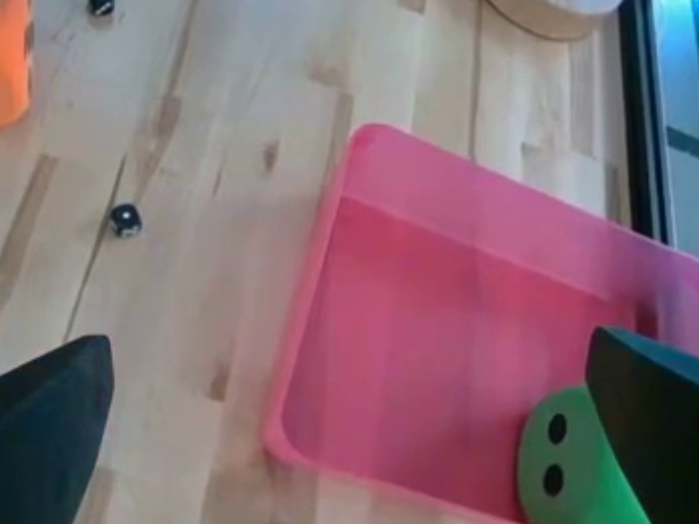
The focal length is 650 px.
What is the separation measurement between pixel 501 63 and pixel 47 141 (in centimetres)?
34.0

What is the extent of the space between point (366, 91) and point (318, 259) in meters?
0.169

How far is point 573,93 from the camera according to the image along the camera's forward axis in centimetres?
53.7

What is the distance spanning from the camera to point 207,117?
15.89 inches

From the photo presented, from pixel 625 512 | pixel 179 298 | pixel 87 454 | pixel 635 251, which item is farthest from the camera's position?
pixel 635 251

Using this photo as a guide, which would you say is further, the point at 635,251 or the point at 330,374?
the point at 635,251

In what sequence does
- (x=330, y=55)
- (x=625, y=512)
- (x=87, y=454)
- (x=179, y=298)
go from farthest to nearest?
(x=330, y=55), (x=179, y=298), (x=625, y=512), (x=87, y=454)

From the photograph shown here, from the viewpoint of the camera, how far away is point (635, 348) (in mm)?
100

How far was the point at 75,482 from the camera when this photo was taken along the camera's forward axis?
9.1cm

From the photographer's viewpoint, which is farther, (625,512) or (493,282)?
(493,282)

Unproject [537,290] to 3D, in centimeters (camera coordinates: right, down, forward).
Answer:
(12.5, 1.9, 45.0)

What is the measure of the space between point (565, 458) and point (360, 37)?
0.310m

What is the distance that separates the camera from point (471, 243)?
17.41 inches

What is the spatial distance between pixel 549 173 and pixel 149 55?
29.3cm

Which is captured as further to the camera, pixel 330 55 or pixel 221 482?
pixel 330 55

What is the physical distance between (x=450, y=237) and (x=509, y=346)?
0.257 feet

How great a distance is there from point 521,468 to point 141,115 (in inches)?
11.93

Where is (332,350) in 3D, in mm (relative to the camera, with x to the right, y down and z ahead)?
(-10, 50, 379)

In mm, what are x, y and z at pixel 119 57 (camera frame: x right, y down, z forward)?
(-142, -126, 395)

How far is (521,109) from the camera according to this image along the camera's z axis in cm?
50.8

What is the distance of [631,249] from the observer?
419 mm

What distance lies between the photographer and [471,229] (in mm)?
432

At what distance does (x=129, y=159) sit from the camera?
374mm
